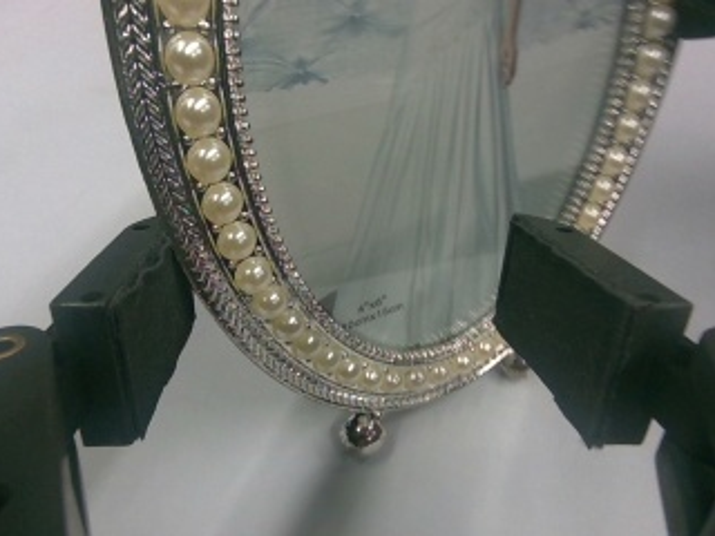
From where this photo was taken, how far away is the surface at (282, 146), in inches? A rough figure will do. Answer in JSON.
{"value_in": 3}
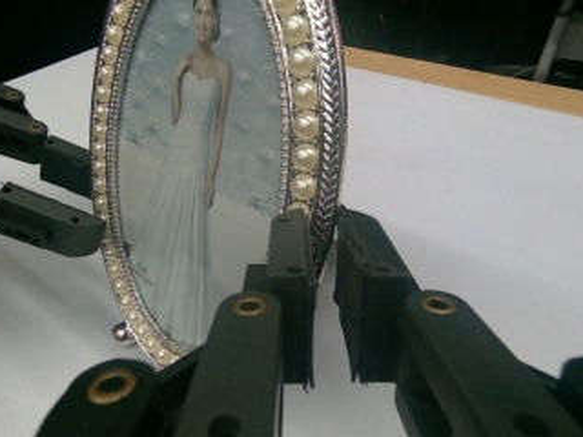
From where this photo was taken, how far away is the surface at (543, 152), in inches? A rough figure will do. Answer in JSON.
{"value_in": 11}
